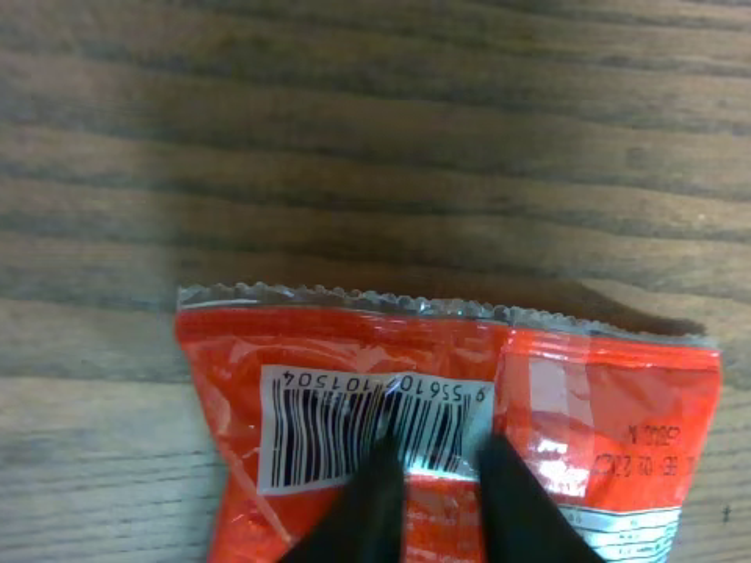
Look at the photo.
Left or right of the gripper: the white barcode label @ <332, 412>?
left
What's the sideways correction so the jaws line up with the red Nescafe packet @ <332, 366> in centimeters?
left 1.8 cm
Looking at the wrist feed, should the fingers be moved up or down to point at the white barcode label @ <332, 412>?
up
